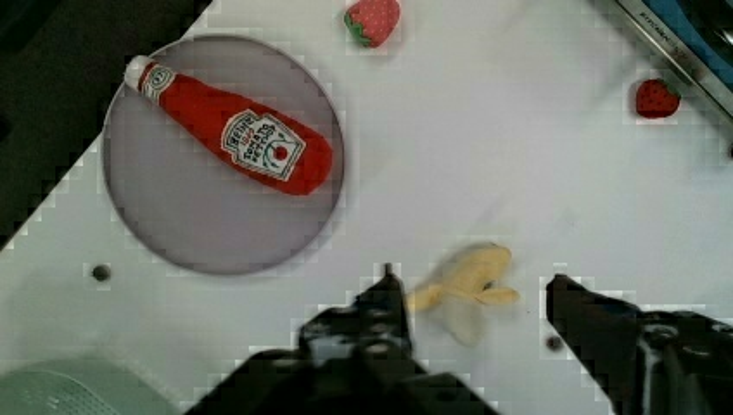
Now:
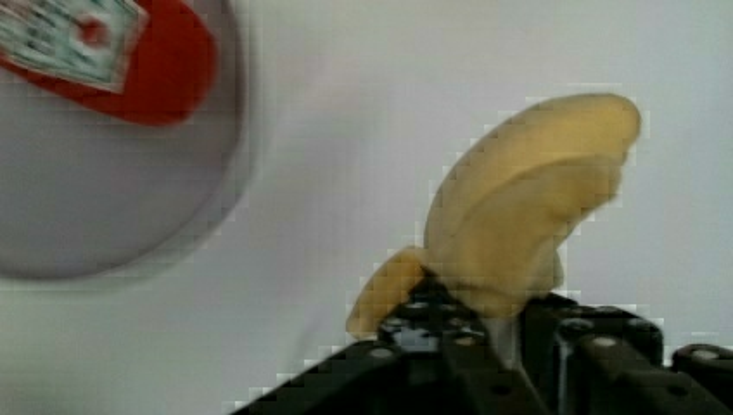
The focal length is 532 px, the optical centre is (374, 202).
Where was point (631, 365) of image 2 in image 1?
on the gripper
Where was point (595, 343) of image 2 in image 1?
on the gripper
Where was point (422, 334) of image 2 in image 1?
on the gripper
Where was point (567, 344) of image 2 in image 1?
on the gripper
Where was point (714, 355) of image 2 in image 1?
on the gripper
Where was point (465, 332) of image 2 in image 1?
on the gripper
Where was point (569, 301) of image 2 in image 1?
on the gripper
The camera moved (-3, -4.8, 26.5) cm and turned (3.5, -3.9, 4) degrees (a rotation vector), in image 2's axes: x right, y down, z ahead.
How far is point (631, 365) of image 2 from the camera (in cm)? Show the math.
Match in image 1: it moves with the camera, so can't triangulate
Depth by eye: about 10.6 cm
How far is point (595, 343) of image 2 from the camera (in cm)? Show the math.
Match in image 1: it moves with the camera, so can't triangulate
Depth by eye: about 11.8 cm
